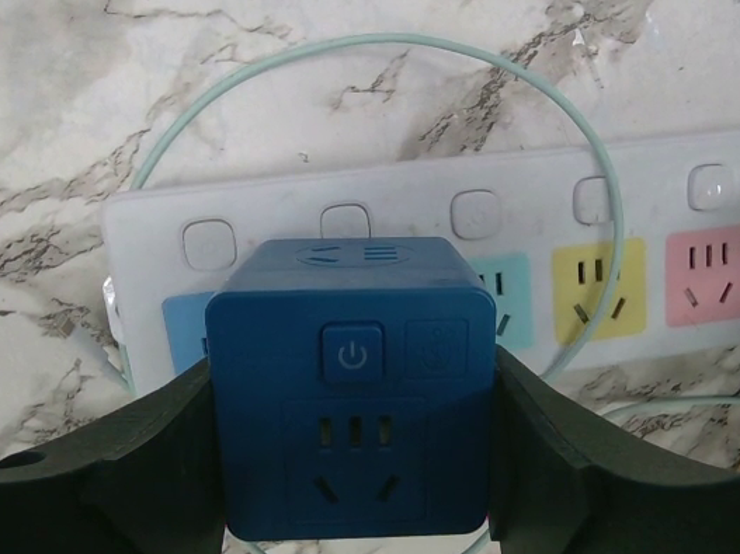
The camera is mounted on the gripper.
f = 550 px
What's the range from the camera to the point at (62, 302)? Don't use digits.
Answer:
eight inches
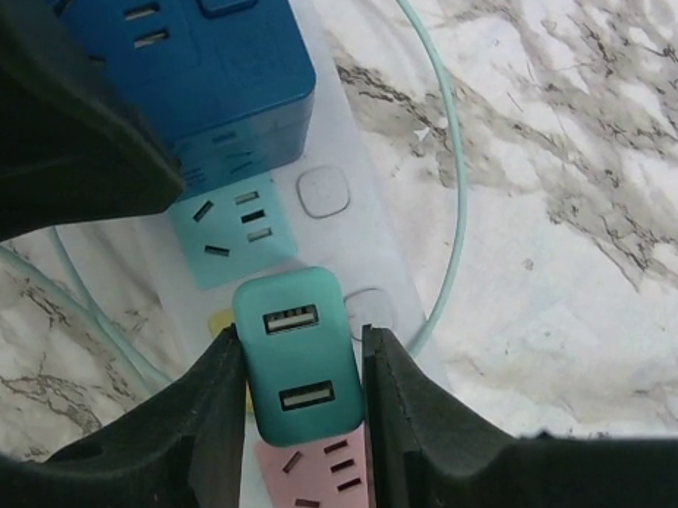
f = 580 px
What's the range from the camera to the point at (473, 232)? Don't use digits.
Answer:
nine inches
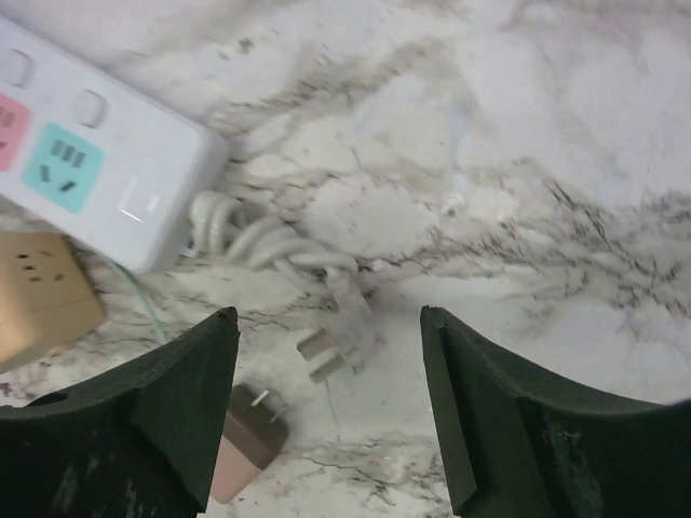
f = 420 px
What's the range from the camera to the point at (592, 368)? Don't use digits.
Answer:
eight inches
